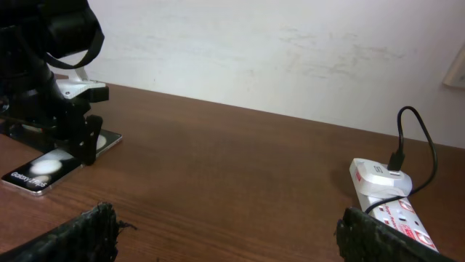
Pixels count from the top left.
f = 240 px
What's the horizontal offset of the phone from the tool tip in this view, in centimetres?
=> left by 27.8
How far must the end effector move forward until its tips are level with the phone, in centimetres? Digits only.
=> 20.5
